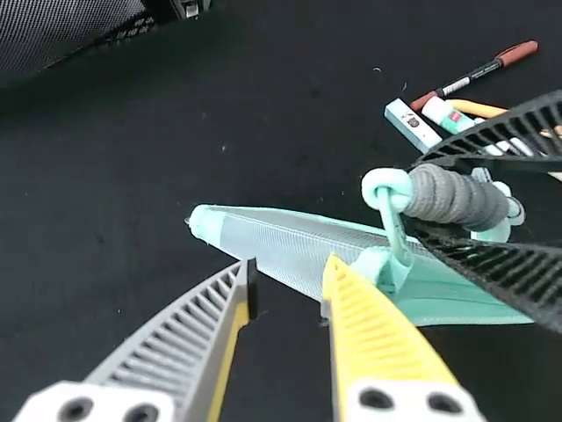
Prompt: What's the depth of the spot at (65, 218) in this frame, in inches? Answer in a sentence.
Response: The range from the camera to the spot at (65, 218) is 15.5 inches.

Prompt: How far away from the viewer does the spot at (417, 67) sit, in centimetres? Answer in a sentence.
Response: The camera sees the spot at (417, 67) at a depth of 41.2 centimetres.

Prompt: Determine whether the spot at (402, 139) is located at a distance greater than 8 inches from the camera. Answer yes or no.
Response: yes

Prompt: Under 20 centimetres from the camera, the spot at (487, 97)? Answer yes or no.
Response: no

